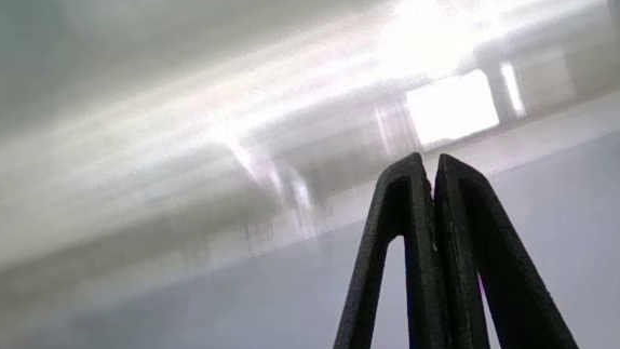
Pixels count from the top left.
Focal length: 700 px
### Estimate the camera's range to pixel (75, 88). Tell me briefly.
Relative to the camera, pixel (75, 88) sits at a depth of 36.5 cm.

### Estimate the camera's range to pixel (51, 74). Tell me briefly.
Relative to the camera, pixel (51, 74) sits at a depth of 36.5 cm.

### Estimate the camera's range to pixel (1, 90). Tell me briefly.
Relative to the camera, pixel (1, 90) sits at a depth of 37.0 cm.

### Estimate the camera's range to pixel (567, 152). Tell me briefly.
Relative to the camera, pixel (567, 152) sits at a depth of 33.6 cm.

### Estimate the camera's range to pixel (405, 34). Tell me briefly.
Relative to the camera, pixel (405, 34) sits at a depth of 35.3 cm.

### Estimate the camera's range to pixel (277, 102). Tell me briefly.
Relative to the camera, pixel (277, 102) sits at a depth of 36.5 cm.

